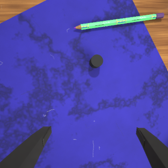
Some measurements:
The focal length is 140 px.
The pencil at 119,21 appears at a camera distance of 201 millimeters.
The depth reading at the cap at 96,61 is 186 millimeters.
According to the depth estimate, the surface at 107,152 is 205 millimeters from the camera.
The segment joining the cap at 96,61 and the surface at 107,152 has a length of 138 millimeters.
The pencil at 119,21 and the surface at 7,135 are 220 millimeters apart.
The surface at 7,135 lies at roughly 191 millimeters from the camera.
